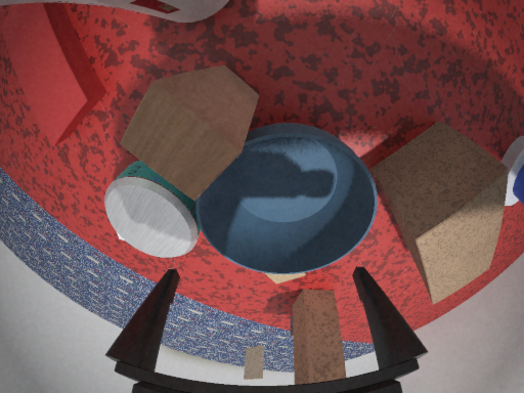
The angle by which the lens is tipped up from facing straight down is 36°.
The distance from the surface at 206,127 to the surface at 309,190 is 12.6 cm.
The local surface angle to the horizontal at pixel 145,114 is 0°.
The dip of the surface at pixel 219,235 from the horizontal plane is 86°.
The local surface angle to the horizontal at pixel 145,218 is 0°.
